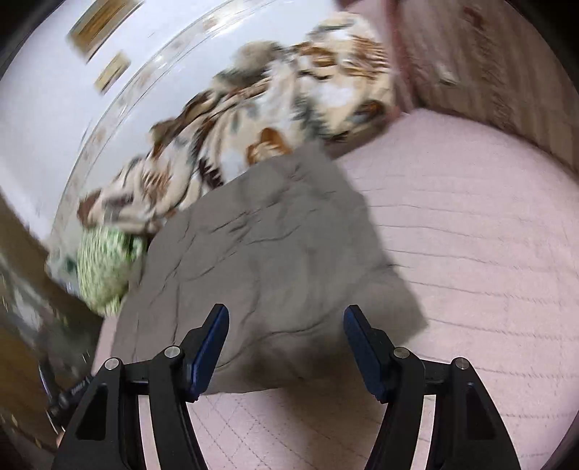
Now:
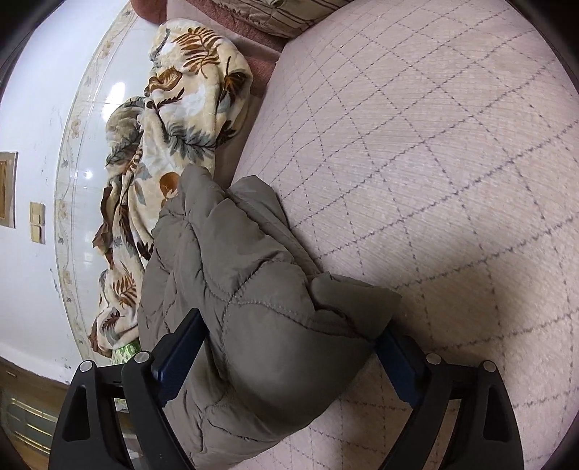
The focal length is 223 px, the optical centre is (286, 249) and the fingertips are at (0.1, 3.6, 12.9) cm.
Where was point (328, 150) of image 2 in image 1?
[423, 222]
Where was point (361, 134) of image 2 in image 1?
[448, 230]
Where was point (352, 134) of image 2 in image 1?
[443, 225]
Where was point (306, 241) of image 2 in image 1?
[389, 254]
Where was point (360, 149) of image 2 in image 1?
[443, 237]
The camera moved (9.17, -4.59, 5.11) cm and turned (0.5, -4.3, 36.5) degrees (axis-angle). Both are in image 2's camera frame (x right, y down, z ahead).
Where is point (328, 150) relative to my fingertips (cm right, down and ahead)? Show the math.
Same point in image 1: (423, 222)
Lens distortion: too large to triangulate
Depth ≈ 16.3 cm
Right of the camera ≈ 3.4 cm
Down from the camera ≈ -7.9 cm
From the fingertips = (right, down, depth) - fingertips = (3.4, -7.9, 16.3) - (0.1, 3.6, 12.9) = (3.3, -11.5, 3.4) cm
If I closed now, would that point be between the fingertips? no
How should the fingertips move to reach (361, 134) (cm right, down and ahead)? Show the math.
Same point in image 1: (448, 230)
Lens distortion: too large to triangulate
Depth ≈ 13.5 cm
Right of the camera ≈ 5.3 cm
Down from the camera ≈ -8.1 cm
From the fingertips = (right, down, depth) - fingertips = (5.3, -8.1, 13.5) - (0.1, 3.6, 12.9) = (5.2, -11.7, 0.6) cm
If I closed now, would that point be between the fingertips? no
